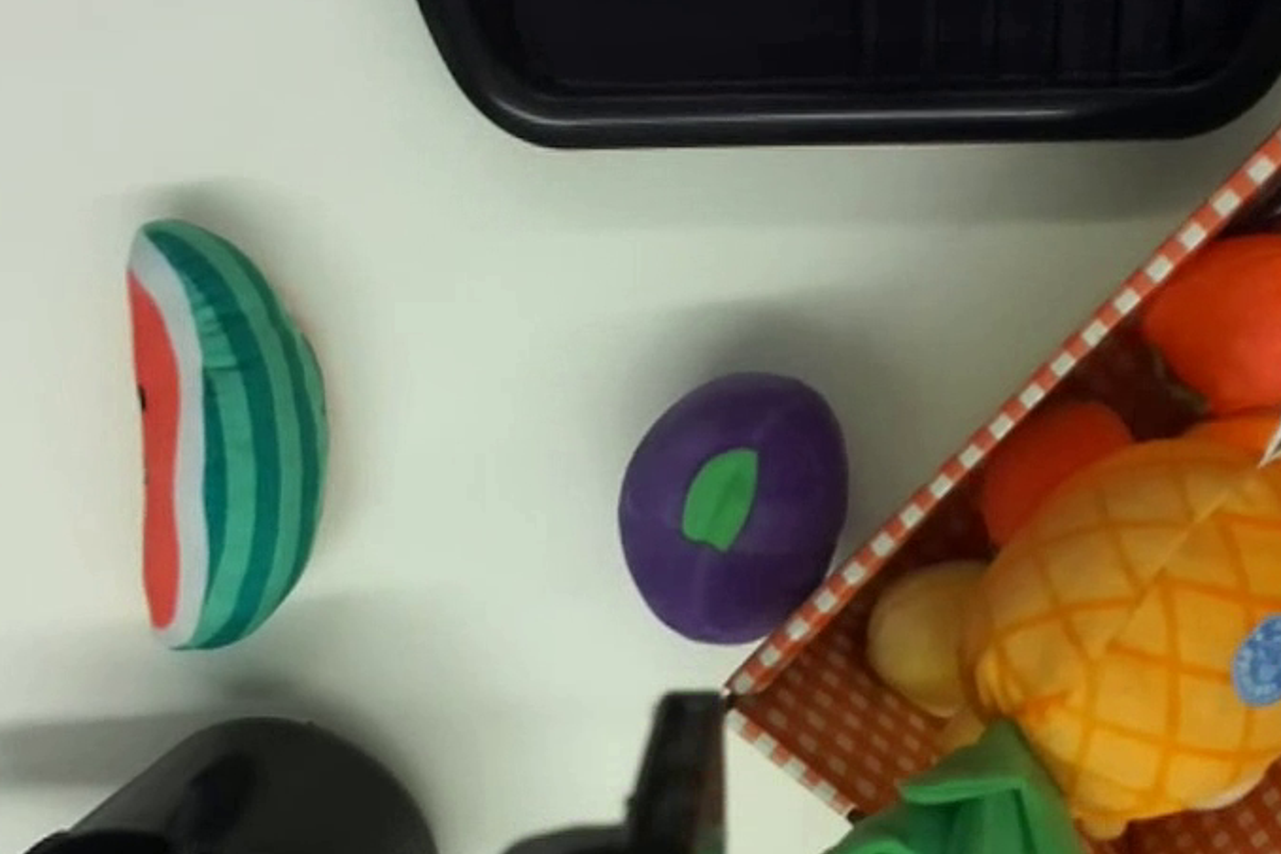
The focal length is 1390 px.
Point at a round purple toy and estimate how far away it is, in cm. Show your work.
Pixel: (760, 552)
Edge pixels: (709, 644), (755, 373)
Apparent size = √((755 − 709)² + (644 − 373)²) = 275 px
Actual size ≈ 8.0 cm
Depth = focal length × actual size ÷ apparent size = 1390 × 8.0 ÷ 275 = 40.4 cm
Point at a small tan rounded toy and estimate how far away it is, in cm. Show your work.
Pixel: (921, 633)
Edge pixels: (920, 710), (928, 566)
Apparent size = √((928 − 920)² + (710 − 566)²) = 144 px
Actual size ≈ 4.2 cm
Depth = focal length × actual size ÷ apparent size = 1390 × 4.2 ÷ 144 = 40.5 cm
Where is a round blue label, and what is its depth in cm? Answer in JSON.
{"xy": [1272, 662], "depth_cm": 32.3}
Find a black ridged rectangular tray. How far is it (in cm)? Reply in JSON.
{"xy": [875, 114], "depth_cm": 38.8}
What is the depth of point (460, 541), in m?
0.458
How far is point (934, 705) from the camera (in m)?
0.410
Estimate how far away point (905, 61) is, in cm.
40.3
